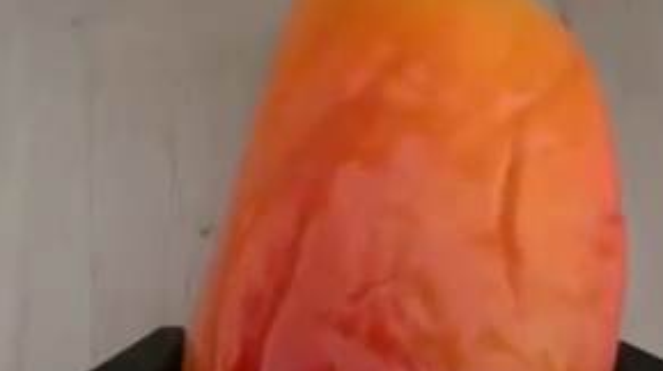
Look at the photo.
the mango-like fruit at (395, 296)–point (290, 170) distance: 1.9 centimeters
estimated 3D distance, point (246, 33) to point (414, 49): 6.3 centimeters
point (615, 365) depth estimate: 9.0 centimeters
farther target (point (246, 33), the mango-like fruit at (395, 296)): point (246, 33)
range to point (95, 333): 12.6 centimeters
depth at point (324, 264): 8.2 centimeters
